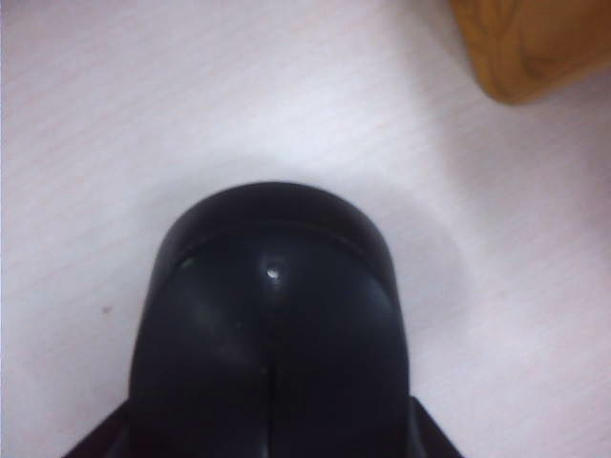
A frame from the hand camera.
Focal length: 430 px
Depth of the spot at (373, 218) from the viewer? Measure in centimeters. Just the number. 11.7
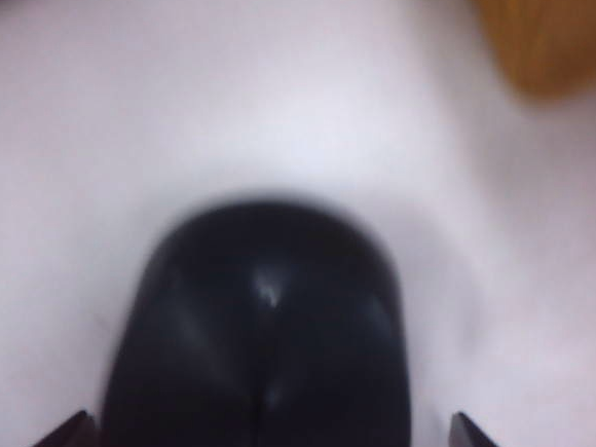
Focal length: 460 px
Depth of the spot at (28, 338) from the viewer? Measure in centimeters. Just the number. 11.4
